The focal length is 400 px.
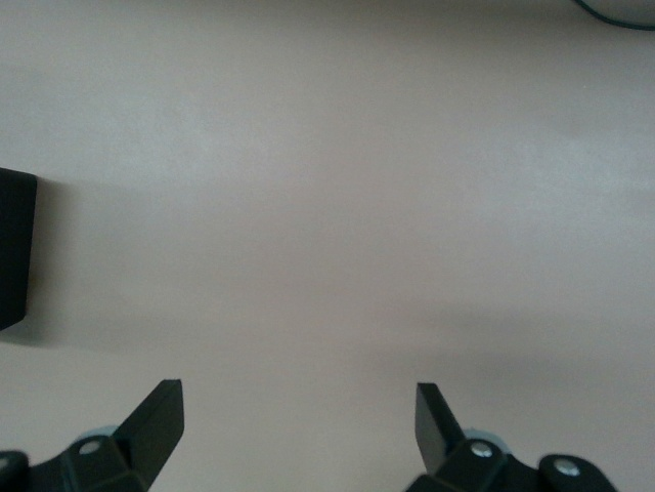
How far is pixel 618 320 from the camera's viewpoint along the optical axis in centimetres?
58.5

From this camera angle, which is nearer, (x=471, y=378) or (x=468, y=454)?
(x=468, y=454)

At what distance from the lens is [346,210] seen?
0.575 meters

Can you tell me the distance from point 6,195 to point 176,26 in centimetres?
32.2

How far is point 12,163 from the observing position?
57.3 centimetres

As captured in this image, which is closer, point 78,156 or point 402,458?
point 78,156

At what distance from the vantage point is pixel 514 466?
0.103 meters

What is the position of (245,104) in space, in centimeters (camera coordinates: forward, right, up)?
(56.2, -12.1, 20.4)

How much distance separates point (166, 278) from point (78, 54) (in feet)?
1.118

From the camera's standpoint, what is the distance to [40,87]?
563 millimetres

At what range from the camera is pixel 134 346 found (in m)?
0.597

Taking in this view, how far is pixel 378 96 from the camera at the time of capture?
0.560 meters

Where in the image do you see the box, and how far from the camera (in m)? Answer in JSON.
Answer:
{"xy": [15, 247], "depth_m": 0.545}

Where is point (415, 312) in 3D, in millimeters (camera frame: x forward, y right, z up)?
(587, 126, -96)

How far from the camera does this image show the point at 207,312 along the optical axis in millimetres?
591

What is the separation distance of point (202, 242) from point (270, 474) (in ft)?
1.227

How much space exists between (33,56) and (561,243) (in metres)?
0.806
